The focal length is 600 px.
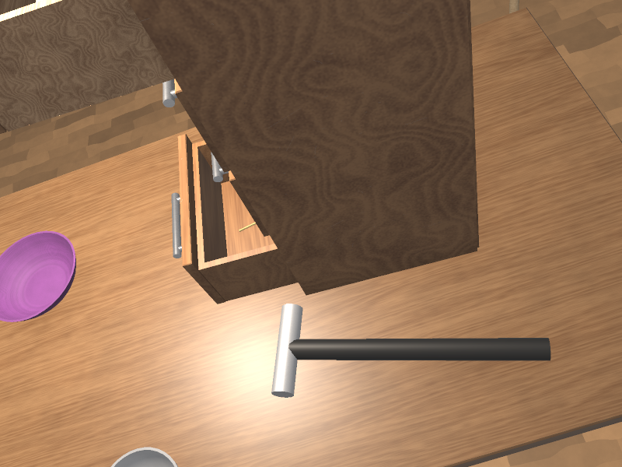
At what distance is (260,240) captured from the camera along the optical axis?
0.83m

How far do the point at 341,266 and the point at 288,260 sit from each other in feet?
0.24

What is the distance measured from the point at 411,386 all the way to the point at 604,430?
0.92 meters

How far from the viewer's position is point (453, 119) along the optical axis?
0.54m

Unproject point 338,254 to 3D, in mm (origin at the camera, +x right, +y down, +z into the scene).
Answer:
(33, 24, 706)

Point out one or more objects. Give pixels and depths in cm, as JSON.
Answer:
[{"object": "hammer", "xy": [389, 349], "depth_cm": 68.8}]

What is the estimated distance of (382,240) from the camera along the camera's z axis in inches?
27.41

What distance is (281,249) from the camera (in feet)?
2.23

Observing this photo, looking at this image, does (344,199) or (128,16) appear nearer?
(128,16)

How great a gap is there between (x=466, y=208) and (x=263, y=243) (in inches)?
11.39

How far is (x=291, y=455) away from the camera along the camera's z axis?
679 mm

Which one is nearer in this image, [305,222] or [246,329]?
[305,222]

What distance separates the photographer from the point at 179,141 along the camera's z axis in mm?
811

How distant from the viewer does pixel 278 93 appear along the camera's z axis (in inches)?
19.11

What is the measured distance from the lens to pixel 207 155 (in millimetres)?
844

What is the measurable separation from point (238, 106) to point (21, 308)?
57.4 centimetres

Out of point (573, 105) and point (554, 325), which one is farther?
point (573, 105)

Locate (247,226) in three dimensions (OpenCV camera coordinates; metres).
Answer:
(-0.089, -0.009, 0.841)
